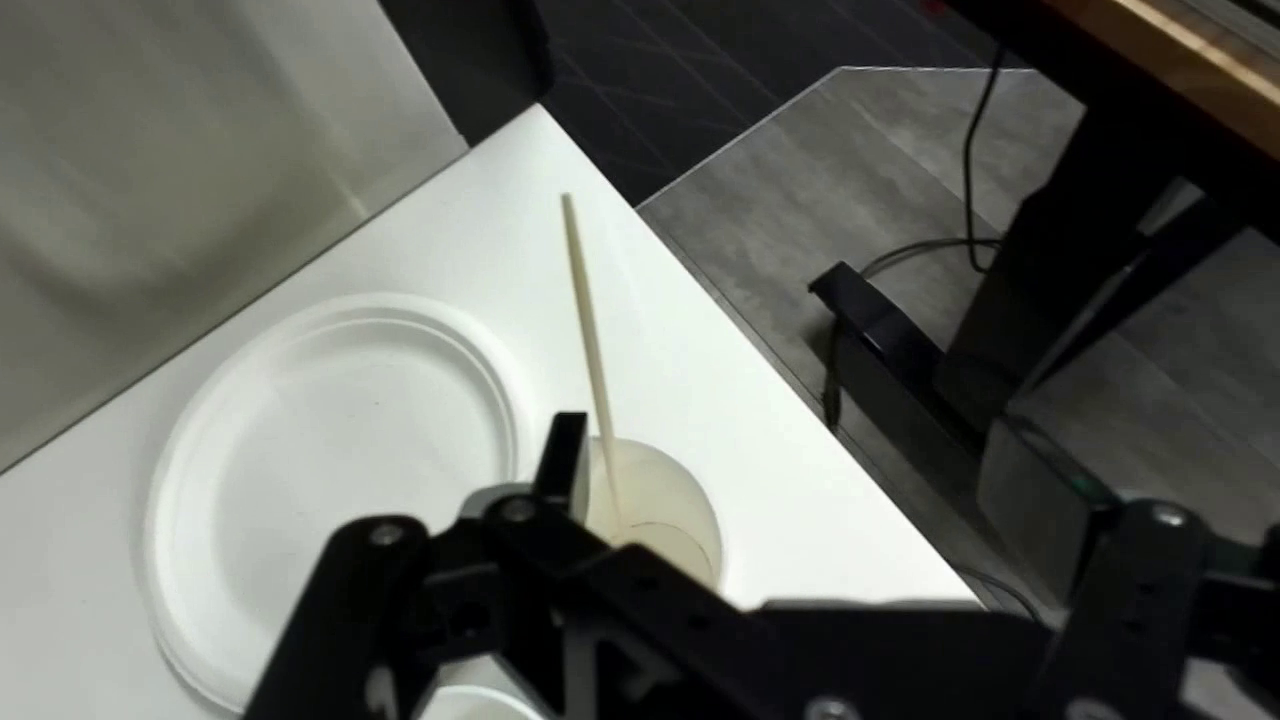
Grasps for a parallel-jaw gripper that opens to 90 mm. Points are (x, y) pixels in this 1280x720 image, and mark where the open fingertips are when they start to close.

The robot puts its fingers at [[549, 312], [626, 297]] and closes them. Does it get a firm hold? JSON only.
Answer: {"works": true}

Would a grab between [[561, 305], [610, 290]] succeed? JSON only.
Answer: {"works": true}

